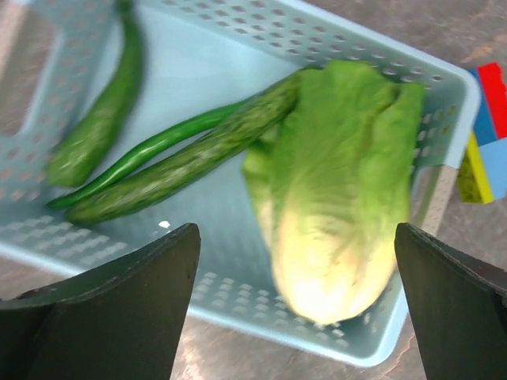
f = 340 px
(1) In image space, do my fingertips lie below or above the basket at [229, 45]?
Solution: Below.
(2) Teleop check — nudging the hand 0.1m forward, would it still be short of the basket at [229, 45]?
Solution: Yes.
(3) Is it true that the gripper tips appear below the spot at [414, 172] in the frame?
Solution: Yes.
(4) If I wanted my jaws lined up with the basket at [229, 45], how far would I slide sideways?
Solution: 0.060m left.
